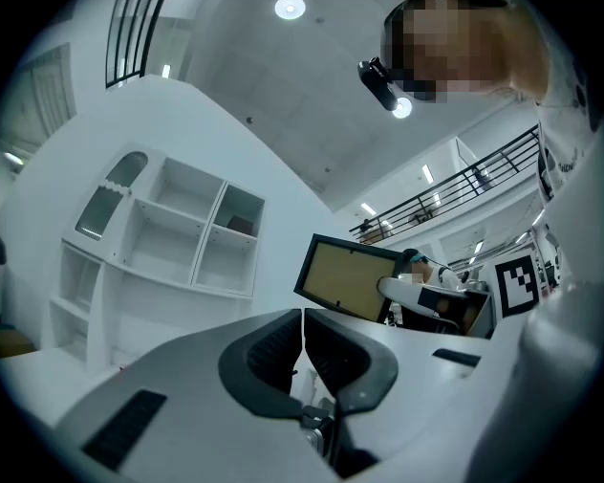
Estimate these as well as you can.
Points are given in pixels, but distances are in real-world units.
Going straight from the spot at (239, 266) to the spot at (197, 142) covers 1.235 m.
Measured from the camera, the spot at (305, 234) is 1.480 m away.
The scene depth at the spot at (312, 267) is 0.244 m.
The spot at (171, 202) has a depth from the camera of 0.743 m.
Measured from the camera, the farther of the spot at (324, 171) and the spot at (197, 142) is the spot at (324, 171).
